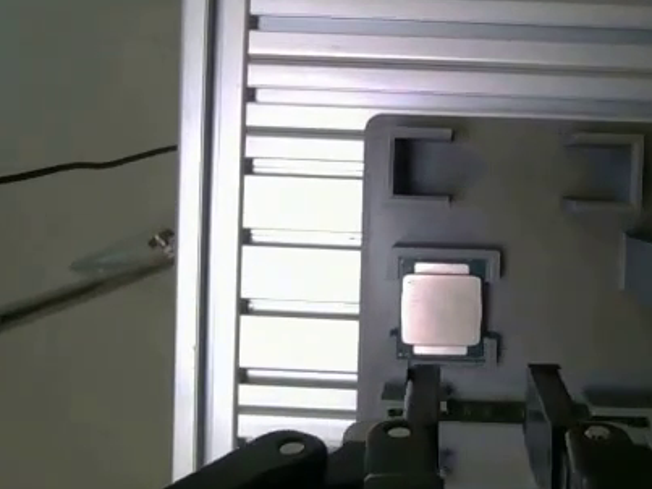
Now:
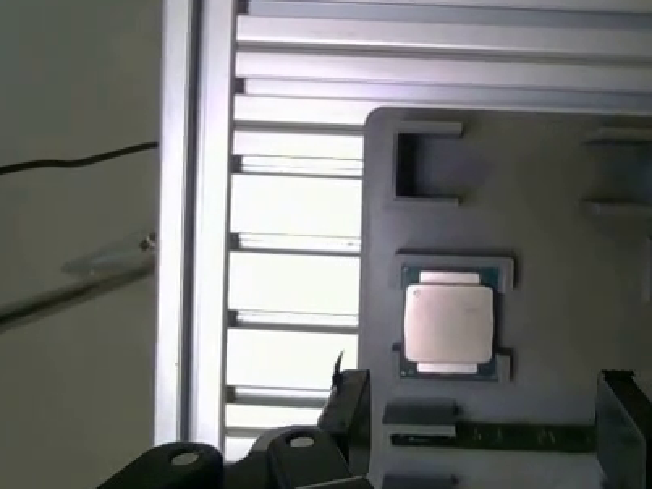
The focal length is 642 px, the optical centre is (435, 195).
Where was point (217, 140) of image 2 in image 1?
[231, 144]
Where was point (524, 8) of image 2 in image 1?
[510, 24]
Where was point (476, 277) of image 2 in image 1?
[466, 268]
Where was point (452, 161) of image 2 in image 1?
[444, 162]
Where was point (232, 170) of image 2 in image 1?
[244, 172]
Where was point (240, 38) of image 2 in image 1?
[251, 51]
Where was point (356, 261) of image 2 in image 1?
[358, 254]
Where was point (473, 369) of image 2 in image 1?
[463, 352]
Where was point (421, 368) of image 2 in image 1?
[416, 350]
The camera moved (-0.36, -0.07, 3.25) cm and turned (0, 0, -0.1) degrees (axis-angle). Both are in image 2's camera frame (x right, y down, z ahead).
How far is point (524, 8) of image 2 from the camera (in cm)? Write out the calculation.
Same point in image 1: (510, 24)
Lens distortion: small
Corrected for the turn = (510, 24) rotated by (0, 0, 0.1) degrees = (510, 24)
Disparity in y = 24 - 8 = 16 px
Pixels from centre = 24 - 195 = -171 px
Depth = (focal length · move down - pixels from centre · move ahead) / disparity = (642 · (-0.07) - (-171) · 3.25) / 16 = (-44.94 - (-555.75)) / 16 = 510.81 / 16 = 31.9 cm
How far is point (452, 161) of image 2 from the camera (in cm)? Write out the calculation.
Same point in image 1: (444, 162)
Lens distortion: small
Corrected for the turn = (444, 162) rotated by (0, 0, 0.1) degrees = (444, 162)
Disparity in x = 444 - 452 = -8 px, too small to triangulate
Depth ≈ 31.5 cm
